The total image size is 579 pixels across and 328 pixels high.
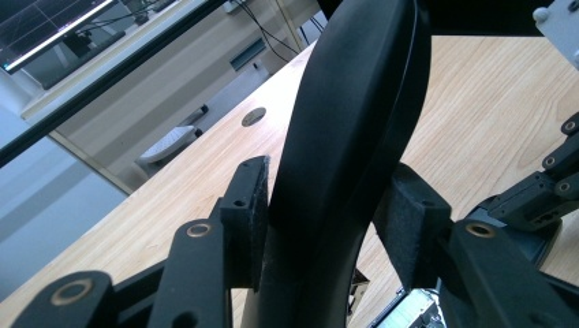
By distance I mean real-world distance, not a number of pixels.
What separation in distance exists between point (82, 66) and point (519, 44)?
5.275ft

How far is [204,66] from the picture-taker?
4.811ft

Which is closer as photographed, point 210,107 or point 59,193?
point 59,193

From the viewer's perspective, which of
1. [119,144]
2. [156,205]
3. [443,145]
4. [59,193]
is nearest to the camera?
[443,145]

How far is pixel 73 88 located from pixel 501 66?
1310mm

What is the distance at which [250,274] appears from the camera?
7.9 cm

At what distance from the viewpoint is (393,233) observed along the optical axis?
0.086 m

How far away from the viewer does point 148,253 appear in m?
0.397

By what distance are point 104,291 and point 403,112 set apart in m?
0.078

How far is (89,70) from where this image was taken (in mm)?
1133

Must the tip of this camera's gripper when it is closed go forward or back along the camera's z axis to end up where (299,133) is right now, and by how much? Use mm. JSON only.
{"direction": "back", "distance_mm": 24}

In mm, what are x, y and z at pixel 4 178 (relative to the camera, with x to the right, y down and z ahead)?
(-1076, 54, 1111)

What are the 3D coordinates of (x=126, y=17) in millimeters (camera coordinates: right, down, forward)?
(-915, -820, 1643)

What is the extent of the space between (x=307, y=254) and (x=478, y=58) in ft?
1.238

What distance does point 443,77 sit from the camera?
14.02 inches

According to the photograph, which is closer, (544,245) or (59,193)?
(544,245)

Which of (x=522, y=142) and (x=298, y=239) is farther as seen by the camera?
(x=522, y=142)

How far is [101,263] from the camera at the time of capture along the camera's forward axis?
0.432 meters

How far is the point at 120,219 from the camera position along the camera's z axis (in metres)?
0.494

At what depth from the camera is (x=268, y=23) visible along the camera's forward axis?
150.0cm

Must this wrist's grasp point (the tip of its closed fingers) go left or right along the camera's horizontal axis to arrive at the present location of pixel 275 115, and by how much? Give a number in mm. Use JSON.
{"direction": "left", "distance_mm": 34}

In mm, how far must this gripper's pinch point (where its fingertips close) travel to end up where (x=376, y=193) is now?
32

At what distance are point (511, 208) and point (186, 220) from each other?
360mm

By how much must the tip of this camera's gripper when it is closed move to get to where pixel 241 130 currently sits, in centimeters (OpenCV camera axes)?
(-9.4, -6.5, 39.5)

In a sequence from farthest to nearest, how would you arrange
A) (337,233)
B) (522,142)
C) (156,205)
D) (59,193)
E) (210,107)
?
(210,107)
(59,193)
(156,205)
(522,142)
(337,233)

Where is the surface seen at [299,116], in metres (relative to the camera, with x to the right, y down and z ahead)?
(0.003, -0.014, 0.091)

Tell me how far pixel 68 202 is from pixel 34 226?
14.6 centimetres
